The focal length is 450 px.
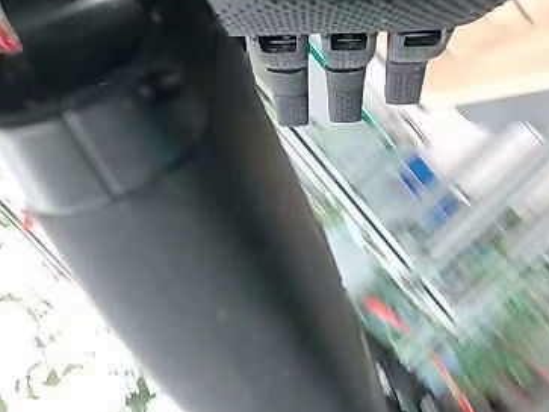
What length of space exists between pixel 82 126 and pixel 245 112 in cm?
2.1

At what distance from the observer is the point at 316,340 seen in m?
0.078

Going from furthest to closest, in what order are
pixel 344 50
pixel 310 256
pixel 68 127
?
1. pixel 344 50
2. pixel 310 256
3. pixel 68 127

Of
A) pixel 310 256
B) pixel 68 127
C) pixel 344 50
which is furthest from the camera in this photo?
pixel 344 50

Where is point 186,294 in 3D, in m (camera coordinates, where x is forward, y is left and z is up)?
(0.064, 0.012, -0.012)

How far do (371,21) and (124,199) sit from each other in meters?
0.063

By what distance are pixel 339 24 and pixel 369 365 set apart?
72 millimetres

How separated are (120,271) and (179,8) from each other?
0.035 metres

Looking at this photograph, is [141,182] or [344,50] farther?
[344,50]

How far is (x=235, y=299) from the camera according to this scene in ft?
0.216

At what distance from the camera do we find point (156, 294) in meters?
0.063

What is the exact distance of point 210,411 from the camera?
7.9cm

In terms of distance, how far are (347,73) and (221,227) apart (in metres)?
0.121

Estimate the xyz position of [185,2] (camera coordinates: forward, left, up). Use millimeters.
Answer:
(55, 11, 25)

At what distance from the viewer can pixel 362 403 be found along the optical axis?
0.299 feet

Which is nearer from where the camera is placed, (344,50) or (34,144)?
(34,144)

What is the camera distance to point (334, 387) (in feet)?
0.276

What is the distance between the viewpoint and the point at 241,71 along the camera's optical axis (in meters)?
0.062

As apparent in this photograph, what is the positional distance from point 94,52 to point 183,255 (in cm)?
2.7

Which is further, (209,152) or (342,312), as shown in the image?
(342,312)

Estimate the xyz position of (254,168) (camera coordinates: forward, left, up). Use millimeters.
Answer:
(63, 3, 5)

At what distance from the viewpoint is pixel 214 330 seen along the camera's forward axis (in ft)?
0.222

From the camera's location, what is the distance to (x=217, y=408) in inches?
3.10
